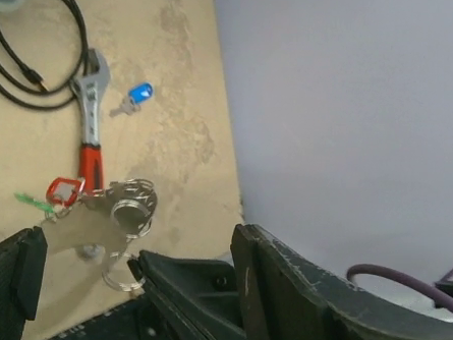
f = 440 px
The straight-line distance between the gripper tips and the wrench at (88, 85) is 41.2 cm.
